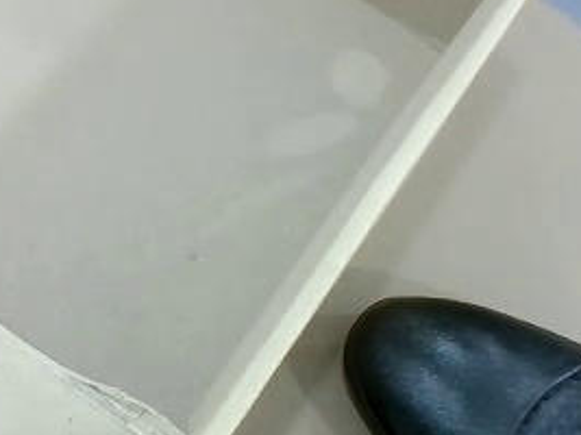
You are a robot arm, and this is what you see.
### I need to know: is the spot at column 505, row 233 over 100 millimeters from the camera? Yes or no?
Yes

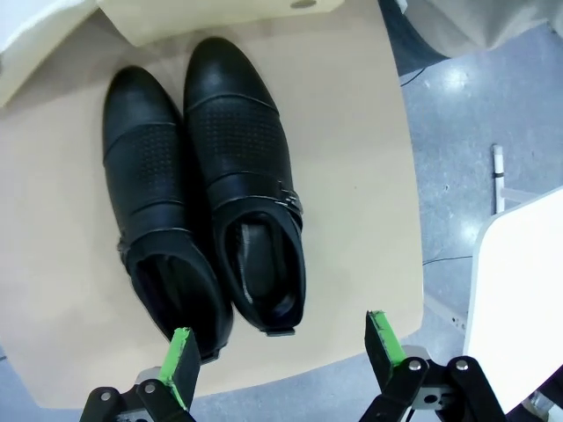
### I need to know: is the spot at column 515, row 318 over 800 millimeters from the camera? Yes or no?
No

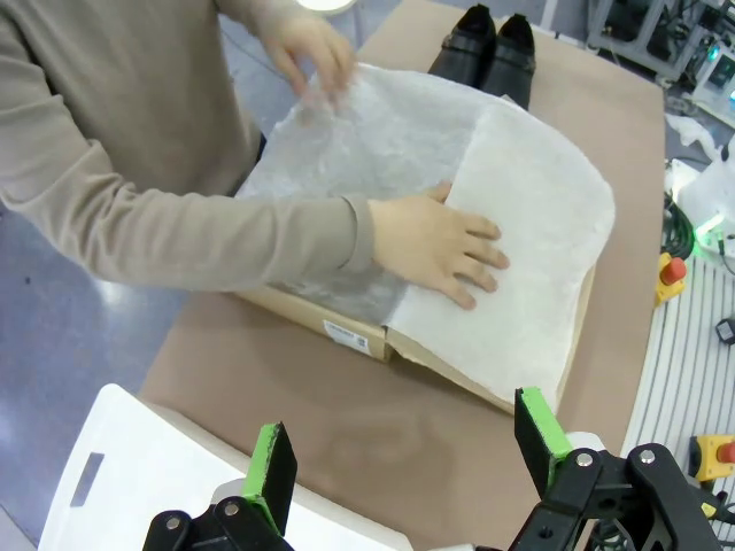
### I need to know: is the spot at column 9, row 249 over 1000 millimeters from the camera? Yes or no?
Yes

